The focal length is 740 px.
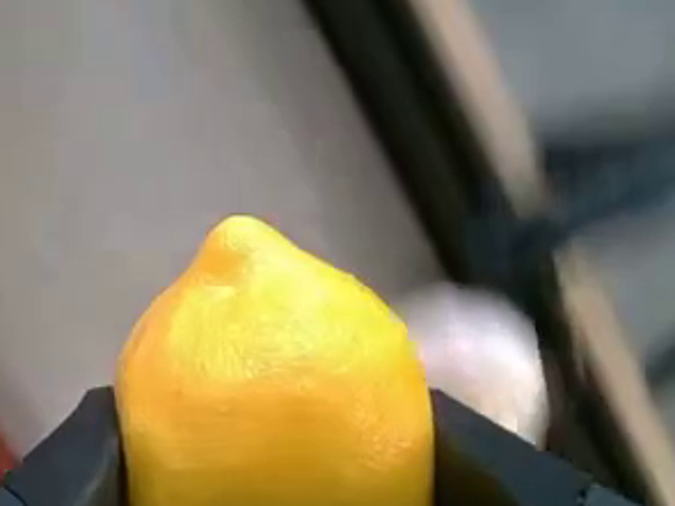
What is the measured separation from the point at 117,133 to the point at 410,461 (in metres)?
0.127

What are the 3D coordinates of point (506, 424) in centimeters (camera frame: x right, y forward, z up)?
(4.0, 18.5, -4.2)

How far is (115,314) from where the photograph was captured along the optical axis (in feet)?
0.608

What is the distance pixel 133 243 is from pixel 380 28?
8.4 cm

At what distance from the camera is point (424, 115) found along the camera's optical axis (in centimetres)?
20.3

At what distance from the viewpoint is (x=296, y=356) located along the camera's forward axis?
89 mm

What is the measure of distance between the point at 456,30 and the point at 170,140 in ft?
0.277

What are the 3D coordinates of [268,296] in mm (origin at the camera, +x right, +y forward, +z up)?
(-9, 94, -6)

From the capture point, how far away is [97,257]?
7.20 inches

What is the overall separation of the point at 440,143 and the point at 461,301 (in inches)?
1.72

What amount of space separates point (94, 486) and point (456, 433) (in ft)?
0.145

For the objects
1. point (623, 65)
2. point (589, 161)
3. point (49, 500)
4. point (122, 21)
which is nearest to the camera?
point (49, 500)

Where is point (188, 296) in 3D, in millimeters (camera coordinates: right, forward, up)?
(-20, 99, -6)

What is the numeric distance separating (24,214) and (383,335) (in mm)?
117

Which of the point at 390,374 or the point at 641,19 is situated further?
the point at 641,19

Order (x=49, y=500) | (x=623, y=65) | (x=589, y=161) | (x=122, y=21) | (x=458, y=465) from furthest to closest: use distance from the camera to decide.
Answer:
(x=623, y=65) → (x=589, y=161) → (x=122, y=21) → (x=458, y=465) → (x=49, y=500)

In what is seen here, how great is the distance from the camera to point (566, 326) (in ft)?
0.703

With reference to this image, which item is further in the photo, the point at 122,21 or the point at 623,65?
the point at 623,65

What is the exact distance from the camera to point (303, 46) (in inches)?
8.00

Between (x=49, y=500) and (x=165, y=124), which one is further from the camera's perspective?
(x=165, y=124)

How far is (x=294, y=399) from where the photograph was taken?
0.086 meters

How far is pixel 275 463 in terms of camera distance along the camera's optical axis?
83mm

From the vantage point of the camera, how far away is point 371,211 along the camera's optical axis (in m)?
0.213
